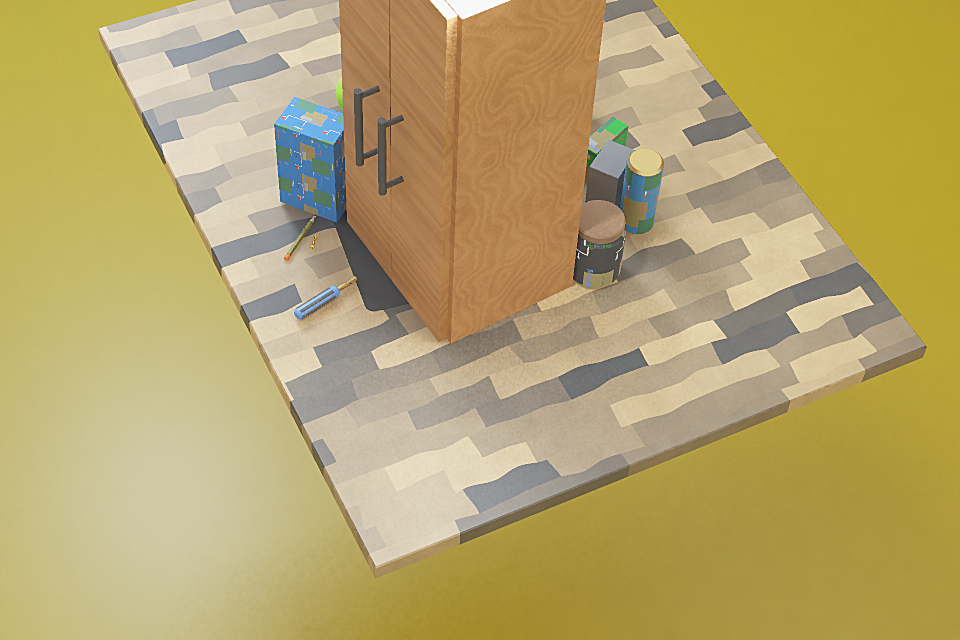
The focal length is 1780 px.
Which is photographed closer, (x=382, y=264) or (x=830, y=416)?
(x=382, y=264)

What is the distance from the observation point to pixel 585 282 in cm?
254.0

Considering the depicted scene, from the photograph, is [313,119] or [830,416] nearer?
[313,119]

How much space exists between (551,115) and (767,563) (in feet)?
4.45

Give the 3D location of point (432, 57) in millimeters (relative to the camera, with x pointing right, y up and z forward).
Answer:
(-56, 307, 2087)

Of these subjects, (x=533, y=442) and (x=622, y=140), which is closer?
(x=533, y=442)

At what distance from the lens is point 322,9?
289.3 centimetres

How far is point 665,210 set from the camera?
2.65m

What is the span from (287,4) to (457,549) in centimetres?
105.3

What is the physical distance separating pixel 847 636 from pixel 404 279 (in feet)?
4.01

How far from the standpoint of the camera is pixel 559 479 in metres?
2.35

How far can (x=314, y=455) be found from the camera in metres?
2.38

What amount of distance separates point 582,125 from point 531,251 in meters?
0.22

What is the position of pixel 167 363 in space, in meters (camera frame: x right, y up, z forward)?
(-0.619, -0.086, 3.533)

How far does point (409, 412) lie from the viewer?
2.41m

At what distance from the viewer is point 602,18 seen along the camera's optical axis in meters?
2.15

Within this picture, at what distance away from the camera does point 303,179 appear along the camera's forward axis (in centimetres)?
256.9
